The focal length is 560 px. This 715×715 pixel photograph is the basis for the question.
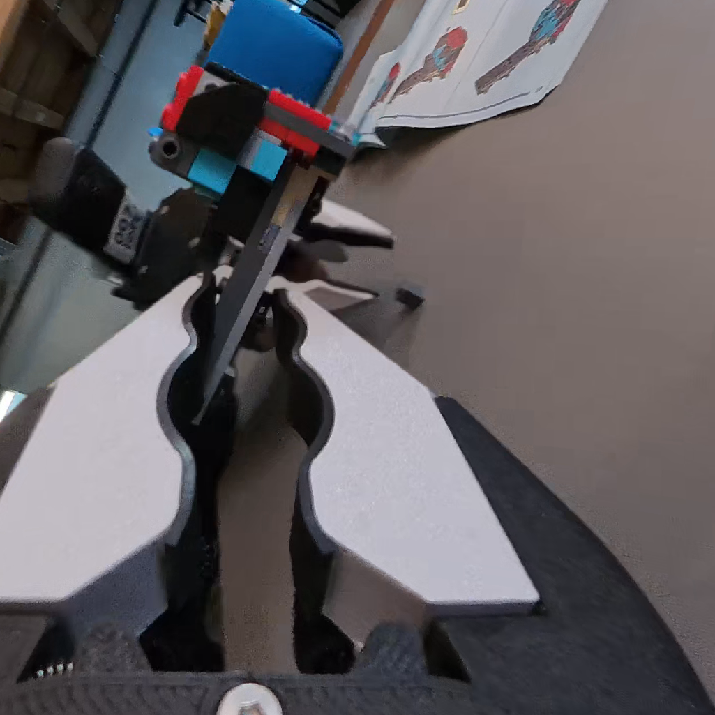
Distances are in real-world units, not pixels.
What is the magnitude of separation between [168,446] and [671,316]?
0.414 feet

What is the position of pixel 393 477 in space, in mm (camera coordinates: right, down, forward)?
(4, 17, 83)

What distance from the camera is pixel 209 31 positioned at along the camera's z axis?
1.327 metres

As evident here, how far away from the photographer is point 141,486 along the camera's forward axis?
2.90 inches

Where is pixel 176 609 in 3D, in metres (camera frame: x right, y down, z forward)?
(-0.121, 0.161, 0.348)

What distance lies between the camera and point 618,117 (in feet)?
0.681

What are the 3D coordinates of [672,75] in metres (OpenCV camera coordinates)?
(0.093, -0.088, 0.194)

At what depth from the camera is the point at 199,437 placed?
40.7 centimetres

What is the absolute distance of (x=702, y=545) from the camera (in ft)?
0.404

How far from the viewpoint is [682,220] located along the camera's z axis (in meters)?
0.164

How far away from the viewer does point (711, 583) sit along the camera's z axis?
11.9 cm

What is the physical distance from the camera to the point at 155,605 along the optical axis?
69 millimetres

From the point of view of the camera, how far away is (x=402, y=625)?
65 millimetres
